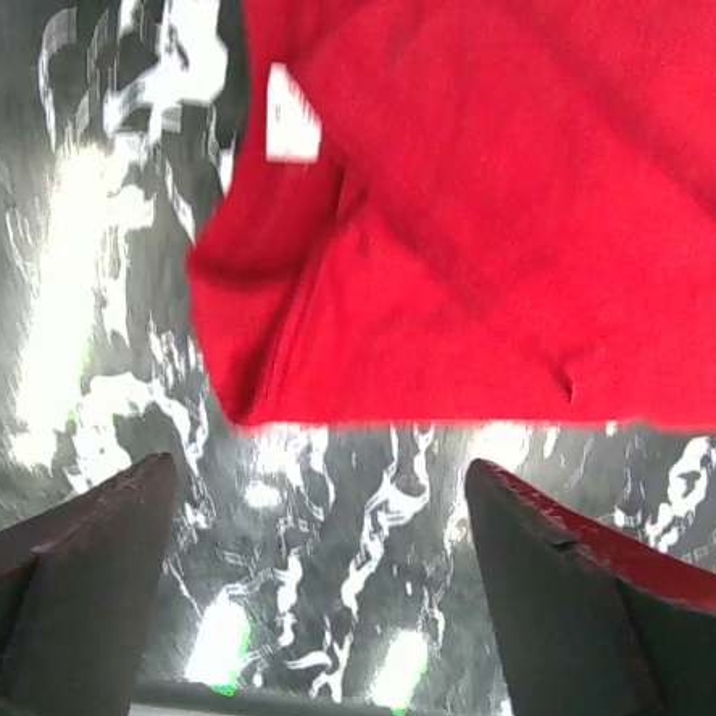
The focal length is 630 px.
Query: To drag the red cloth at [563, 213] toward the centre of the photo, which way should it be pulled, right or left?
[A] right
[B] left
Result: [B]
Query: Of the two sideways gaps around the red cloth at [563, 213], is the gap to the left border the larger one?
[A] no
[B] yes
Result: [B]
